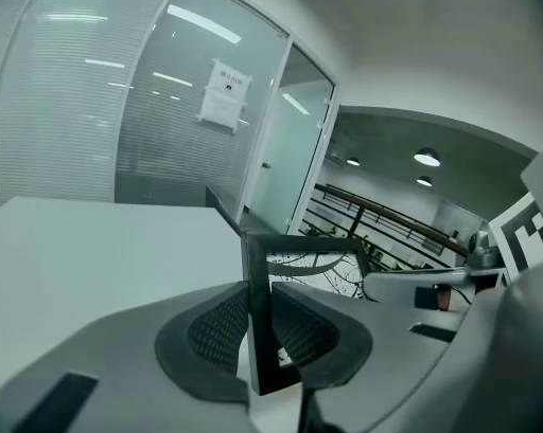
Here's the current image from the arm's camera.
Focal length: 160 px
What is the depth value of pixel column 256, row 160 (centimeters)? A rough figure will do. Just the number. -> 153
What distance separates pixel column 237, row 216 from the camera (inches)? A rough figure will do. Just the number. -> 66
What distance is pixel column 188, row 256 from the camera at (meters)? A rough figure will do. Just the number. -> 0.43
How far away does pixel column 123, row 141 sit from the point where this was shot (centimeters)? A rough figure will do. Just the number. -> 76
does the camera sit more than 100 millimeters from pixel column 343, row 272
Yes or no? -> Yes.
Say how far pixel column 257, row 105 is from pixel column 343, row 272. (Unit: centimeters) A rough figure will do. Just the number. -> 154
